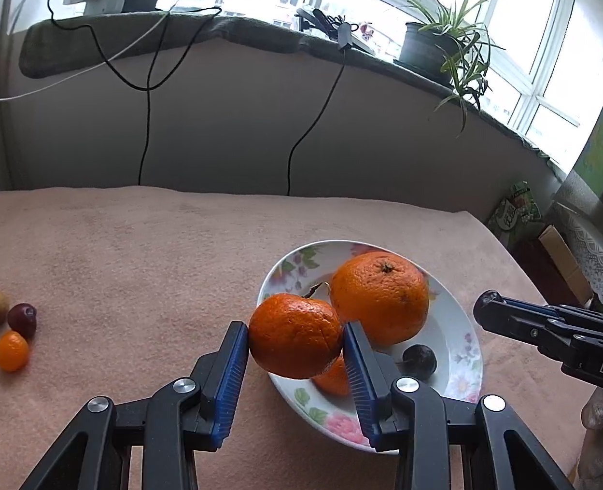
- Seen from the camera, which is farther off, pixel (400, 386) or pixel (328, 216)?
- That would be pixel (328, 216).
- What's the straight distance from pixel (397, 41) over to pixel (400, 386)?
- They're about 1428mm apart.
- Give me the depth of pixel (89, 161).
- About 350mm.
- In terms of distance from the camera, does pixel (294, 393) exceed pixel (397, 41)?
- Nope.
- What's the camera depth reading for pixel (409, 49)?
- Depth: 492mm.
